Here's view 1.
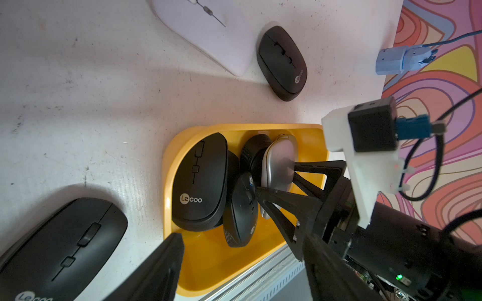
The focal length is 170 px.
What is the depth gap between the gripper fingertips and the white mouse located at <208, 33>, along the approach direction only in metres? 0.138 meters.
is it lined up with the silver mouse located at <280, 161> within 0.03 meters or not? Nope.
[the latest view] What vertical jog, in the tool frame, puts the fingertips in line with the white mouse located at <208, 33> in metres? 0.108 meters up.
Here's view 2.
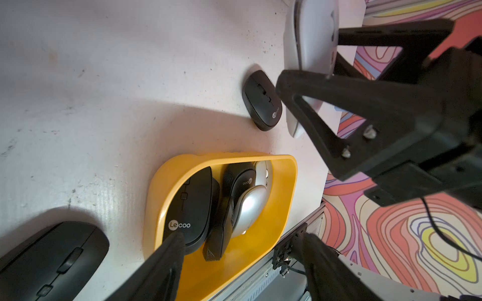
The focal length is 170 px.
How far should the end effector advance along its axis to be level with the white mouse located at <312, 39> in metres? 0.069 meters.
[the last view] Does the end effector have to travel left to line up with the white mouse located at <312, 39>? Nope.
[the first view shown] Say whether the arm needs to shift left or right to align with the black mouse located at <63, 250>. Left.
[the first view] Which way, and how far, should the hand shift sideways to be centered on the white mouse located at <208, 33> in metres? 0.033 meters left.
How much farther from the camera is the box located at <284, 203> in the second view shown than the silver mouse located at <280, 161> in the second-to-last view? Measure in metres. 0.106 meters.
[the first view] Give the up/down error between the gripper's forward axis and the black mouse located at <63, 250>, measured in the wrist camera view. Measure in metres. 0.034 meters down.
